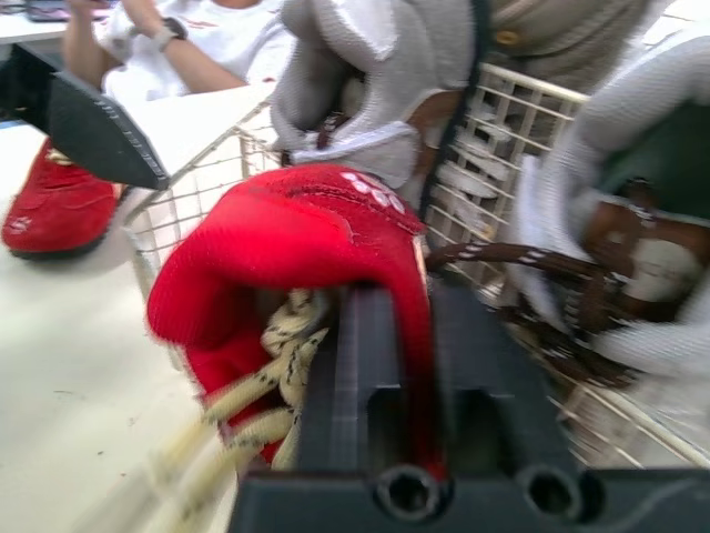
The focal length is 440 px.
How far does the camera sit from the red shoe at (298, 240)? 7.5 cm
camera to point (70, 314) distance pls 28.9 cm
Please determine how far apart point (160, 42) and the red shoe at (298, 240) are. 86.8 cm
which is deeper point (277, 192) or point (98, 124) point (98, 124)
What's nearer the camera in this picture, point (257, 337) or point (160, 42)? point (257, 337)
